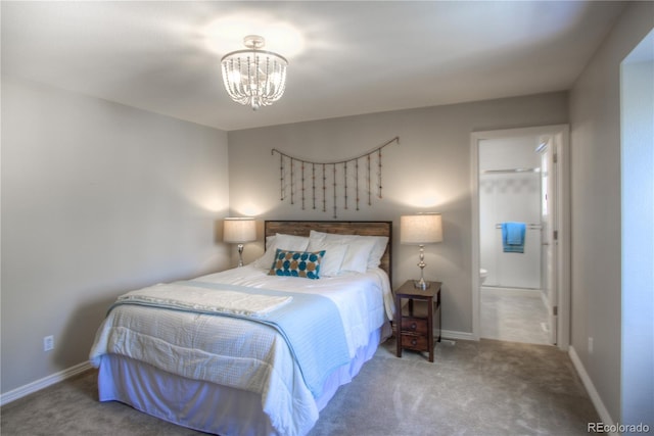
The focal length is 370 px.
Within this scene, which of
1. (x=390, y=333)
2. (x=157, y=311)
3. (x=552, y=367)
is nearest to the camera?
(x=157, y=311)

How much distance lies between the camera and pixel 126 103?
11.5 feet

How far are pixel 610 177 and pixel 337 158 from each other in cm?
265

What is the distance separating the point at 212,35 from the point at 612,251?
8.57 ft

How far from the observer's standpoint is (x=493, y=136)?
141 inches

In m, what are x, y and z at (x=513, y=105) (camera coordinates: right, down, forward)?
(1.78, -1.07, 3.54)

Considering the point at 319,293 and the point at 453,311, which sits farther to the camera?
the point at 453,311

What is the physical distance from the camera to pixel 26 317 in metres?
2.81

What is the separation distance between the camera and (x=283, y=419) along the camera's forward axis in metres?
1.90

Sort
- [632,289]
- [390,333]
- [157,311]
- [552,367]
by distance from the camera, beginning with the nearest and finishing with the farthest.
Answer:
[632,289], [157,311], [552,367], [390,333]

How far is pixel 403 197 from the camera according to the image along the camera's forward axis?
395 cm

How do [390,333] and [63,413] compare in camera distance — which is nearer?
[63,413]

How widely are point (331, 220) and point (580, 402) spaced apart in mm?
2749

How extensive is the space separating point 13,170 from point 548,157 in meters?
4.63

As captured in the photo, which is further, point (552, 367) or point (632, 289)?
point (552, 367)

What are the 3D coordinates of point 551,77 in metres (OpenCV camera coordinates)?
(1.81, -1.14, 3.00)

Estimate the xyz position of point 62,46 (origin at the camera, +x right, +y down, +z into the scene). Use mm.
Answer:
(-1637, -1064, 2303)

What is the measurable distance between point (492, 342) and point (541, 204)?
2701mm

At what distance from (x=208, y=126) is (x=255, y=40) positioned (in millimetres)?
2497

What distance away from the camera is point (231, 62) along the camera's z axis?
2.23 m

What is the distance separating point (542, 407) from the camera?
2443mm

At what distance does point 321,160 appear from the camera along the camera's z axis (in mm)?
4352

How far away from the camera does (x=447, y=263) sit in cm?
376
